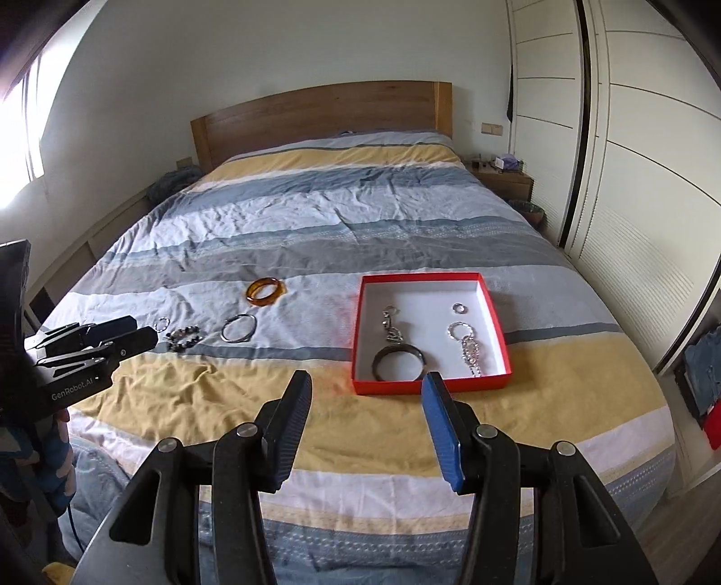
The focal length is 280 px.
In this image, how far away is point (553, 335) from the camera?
0.379 meters

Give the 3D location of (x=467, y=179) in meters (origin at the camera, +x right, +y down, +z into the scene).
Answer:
(0.421, -0.538, 1.030)

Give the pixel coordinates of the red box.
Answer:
(356, 360)

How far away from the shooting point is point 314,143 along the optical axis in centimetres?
140.2

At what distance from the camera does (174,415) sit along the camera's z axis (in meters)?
0.314

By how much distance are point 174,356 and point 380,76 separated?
190.3 centimetres

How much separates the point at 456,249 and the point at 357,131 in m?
1.454

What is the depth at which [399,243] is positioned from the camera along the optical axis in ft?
2.044

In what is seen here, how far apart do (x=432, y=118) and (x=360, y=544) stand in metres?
2.029

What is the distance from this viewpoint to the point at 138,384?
349 millimetres

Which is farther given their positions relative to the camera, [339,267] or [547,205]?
[547,205]

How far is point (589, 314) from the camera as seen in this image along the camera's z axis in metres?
0.407

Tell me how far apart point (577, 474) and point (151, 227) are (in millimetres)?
1471

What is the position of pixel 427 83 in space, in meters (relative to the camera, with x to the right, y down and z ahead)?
(0.394, -1.460, 1.345)

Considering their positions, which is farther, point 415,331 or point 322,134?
point 322,134

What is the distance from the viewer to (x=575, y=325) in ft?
1.282

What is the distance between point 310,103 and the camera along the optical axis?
1.440 m

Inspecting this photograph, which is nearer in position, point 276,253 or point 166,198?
point 276,253
